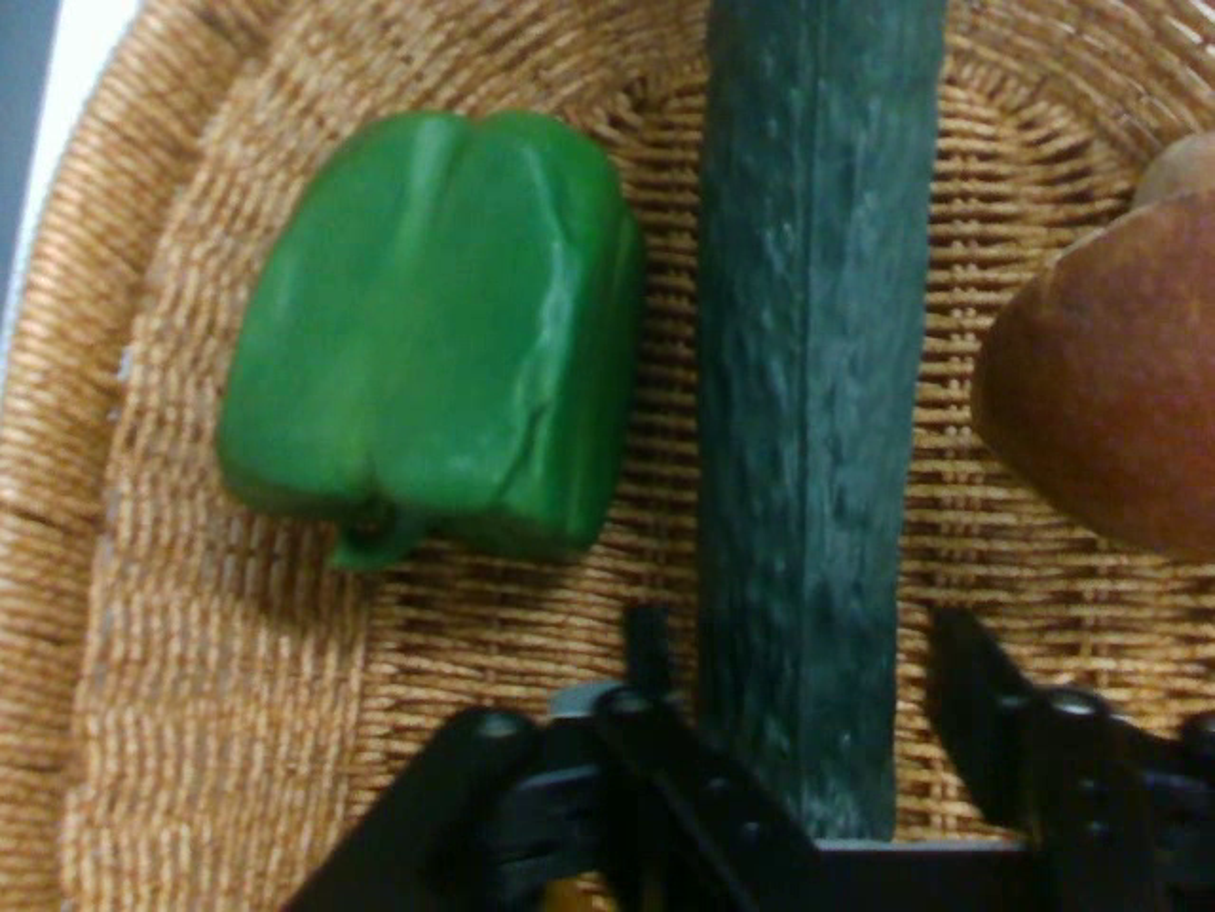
<question>Between the basket at pixel [154, 762] and the cucumber at pixel [815, 380], what's closest to the camera?</question>
<answer>the cucumber</answer>
<question>I'd like to know the distance between the green bell pepper at pixel [439, 350] and the cucumber at pixel [815, 380].</question>
<answer>6.8 centimetres</answer>
<question>Would you mind estimating how wide the green bell pepper at pixel [439, 350] is?</question>
<answer>7.5 centimetres</answer>
<question>I want to know how far the brownish-red vegetable at pixel [1121, 380] is from the camera.</question>
<answer>17.9 centimetres</answer>
<question>Between the basket at pixel [154, 762] and the brownish-red vegetable at pixel [1121, 380], how far is it?</question>
<answer>19.5 centimetres</answer>
